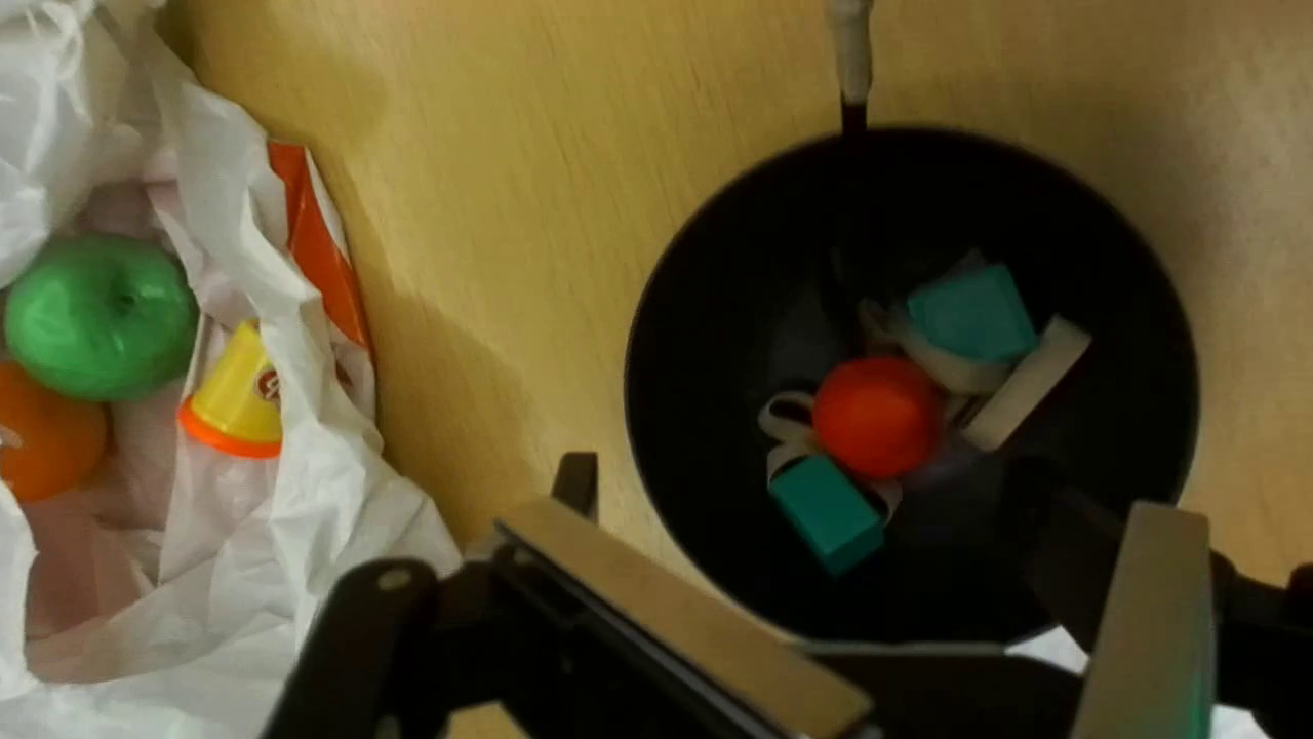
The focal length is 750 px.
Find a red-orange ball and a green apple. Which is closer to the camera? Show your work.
Red-orange ball: at (877, 416), depth ≈ 26.8 cm
Green apple: at (98, 318), depth ≈ 34.2 cm
Compare the depths: 26.8 < 34.2
Answer: red-orange ball
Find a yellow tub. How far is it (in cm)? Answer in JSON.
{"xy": [240, 395], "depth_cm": 34.8}
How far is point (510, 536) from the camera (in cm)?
11.3
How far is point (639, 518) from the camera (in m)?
0.338
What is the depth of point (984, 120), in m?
0.275
